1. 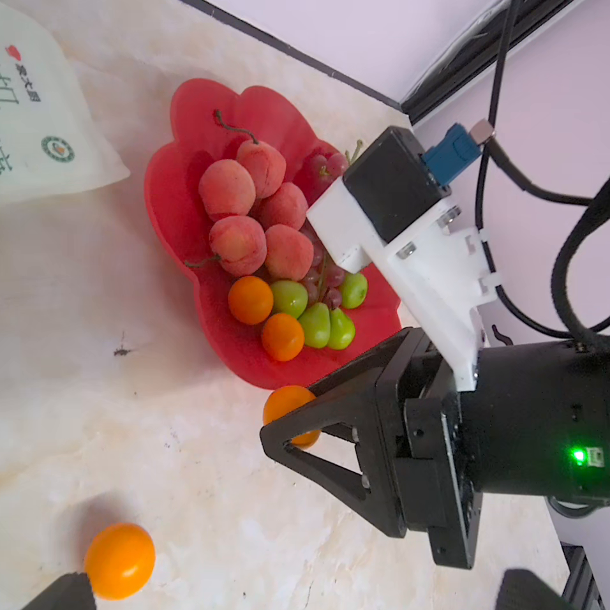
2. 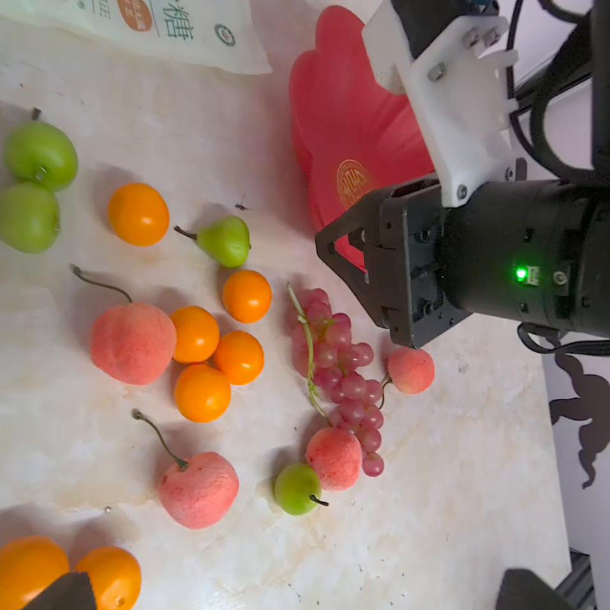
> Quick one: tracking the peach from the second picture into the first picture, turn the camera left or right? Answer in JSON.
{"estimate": "left"}
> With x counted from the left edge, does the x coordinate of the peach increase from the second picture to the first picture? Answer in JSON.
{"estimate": "no"}
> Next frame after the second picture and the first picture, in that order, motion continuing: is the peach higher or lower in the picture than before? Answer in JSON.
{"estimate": "higher"}
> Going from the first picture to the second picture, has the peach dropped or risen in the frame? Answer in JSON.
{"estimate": "dropped"}
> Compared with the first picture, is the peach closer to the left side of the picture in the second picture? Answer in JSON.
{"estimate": "no"}
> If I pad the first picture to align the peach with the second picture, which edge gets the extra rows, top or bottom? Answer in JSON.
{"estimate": "top"}
